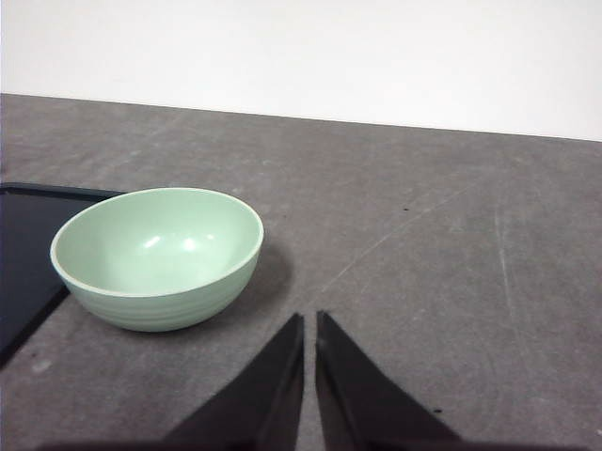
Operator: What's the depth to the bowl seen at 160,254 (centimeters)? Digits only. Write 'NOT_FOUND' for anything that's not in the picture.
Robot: 35.7
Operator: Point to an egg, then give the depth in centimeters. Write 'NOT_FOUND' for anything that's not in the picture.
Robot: NOT_FOUND
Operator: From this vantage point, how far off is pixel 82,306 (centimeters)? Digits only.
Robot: 30.8
